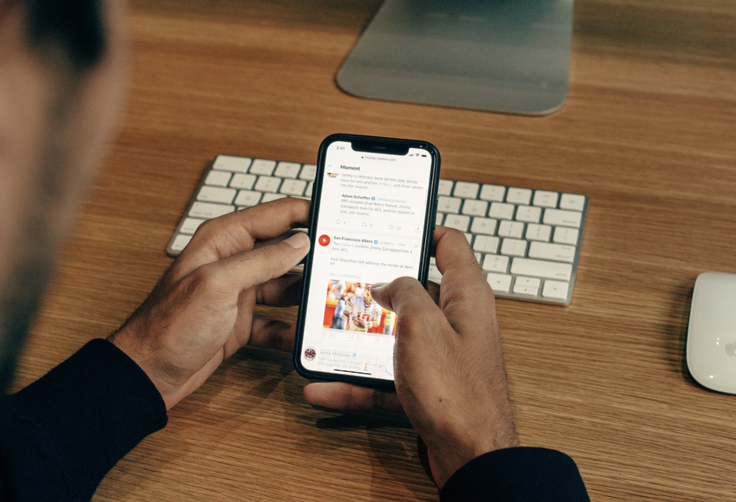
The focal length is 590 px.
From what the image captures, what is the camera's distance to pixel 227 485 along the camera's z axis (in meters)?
0.46

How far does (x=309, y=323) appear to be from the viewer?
53cm

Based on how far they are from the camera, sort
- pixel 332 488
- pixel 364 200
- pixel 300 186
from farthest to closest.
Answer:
pixel 300 186 > pixel 364 200 > pixel 332 488

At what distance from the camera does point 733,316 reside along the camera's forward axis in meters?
0.51

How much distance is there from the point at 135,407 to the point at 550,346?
36 centimetres

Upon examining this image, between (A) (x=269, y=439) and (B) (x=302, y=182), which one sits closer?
(A) (x=269, y=439)

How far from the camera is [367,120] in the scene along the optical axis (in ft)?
2.50

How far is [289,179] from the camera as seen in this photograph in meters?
0.67

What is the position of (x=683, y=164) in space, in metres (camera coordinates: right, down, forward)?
(0.37, -0.10, 0.69)

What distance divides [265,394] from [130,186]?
0.34 metres

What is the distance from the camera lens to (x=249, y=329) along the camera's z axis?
0.55 m

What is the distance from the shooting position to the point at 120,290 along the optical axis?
23.7 inches

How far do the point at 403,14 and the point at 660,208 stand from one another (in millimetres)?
477

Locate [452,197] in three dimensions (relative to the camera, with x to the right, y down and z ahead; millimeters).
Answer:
(92, -57, 639)

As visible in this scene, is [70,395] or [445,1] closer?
[70,395]

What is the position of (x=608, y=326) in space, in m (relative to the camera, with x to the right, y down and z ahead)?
(0.22, 0.07, 0.55)

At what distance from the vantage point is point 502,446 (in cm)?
42

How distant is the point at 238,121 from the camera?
0.78 m

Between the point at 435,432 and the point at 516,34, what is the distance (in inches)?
24.7

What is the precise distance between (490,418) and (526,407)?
76mm

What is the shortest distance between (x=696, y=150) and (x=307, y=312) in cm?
51

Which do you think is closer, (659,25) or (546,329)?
(546,329)

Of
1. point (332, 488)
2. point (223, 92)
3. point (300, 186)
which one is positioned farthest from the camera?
point (223, 92)
